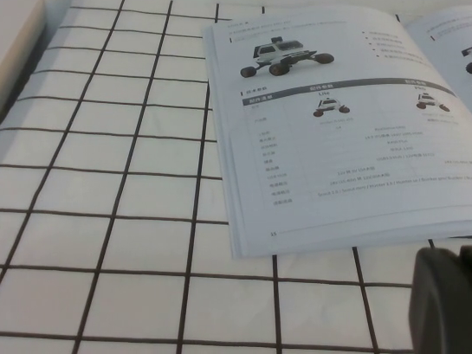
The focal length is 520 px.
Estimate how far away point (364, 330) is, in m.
0.266
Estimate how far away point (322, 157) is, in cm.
35.2
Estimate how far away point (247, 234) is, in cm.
30.7
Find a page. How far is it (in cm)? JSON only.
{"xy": [350, 141], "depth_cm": 36.3}
